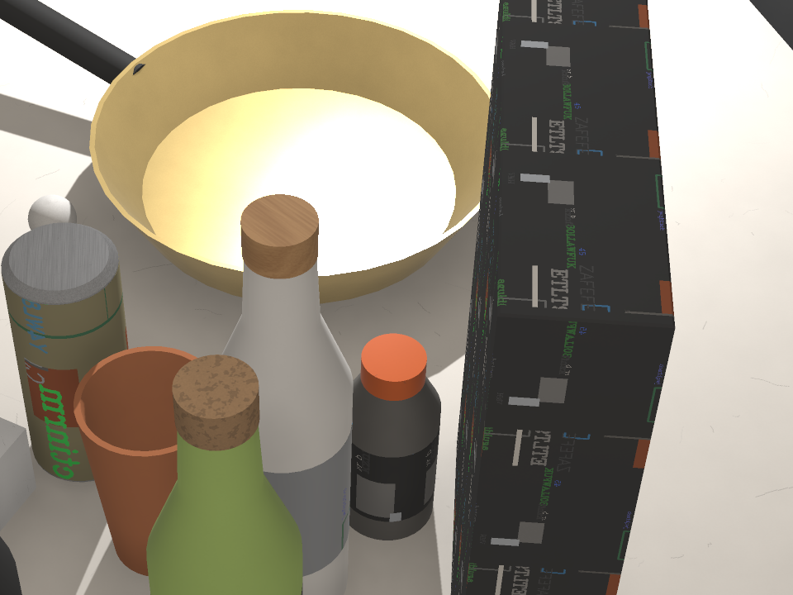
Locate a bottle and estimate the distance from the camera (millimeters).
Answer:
[393,440], 780 millimeters

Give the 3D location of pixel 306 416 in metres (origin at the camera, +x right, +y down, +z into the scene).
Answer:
(-0.037, 0.049, 0.695)

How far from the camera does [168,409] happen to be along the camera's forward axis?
2.625 feet

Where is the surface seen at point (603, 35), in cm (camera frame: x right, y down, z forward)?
(7.7, -9.7, 62.9)

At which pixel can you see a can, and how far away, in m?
(61,331), 0.770 m

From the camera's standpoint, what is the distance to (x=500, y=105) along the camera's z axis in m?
0.60

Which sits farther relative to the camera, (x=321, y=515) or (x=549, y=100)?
(x=321, y=515)

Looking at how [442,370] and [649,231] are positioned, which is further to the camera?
[442,370]

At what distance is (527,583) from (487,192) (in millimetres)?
155

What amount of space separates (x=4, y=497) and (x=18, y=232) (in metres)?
0.21

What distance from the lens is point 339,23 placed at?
1064mm

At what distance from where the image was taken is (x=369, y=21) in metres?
1.06

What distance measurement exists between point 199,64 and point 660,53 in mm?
305

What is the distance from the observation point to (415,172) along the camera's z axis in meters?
1.02

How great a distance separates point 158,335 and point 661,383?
0.44 metres

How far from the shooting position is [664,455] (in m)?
0.88

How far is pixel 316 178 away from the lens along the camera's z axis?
3.331ft

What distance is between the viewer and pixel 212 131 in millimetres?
1042

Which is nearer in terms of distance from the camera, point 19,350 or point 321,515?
point 321,515
